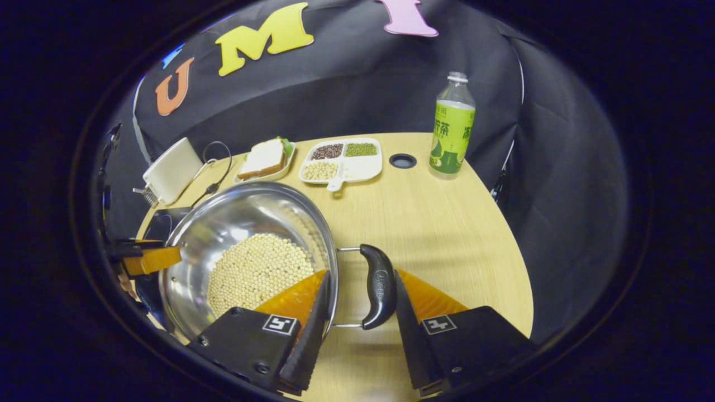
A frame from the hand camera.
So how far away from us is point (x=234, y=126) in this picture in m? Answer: 0.481
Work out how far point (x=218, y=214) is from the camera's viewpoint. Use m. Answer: 0.206
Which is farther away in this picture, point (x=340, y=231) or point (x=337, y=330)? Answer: point (x=340, y=231)
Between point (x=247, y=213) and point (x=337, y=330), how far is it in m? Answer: 0.203
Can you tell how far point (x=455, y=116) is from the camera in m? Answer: 0.192
